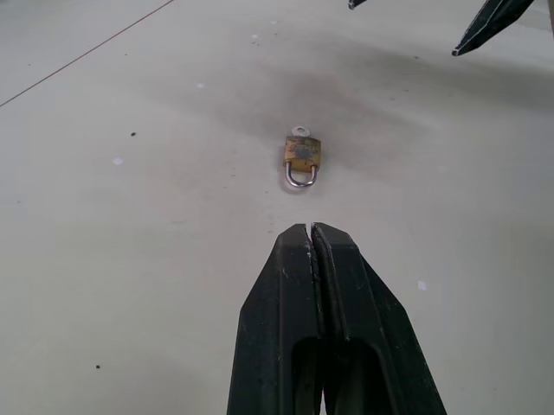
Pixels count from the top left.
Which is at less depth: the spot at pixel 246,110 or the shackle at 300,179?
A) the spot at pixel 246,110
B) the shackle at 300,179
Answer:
B
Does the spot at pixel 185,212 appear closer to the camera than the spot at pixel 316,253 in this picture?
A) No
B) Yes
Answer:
A
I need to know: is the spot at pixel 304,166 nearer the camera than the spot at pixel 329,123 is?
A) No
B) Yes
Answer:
B
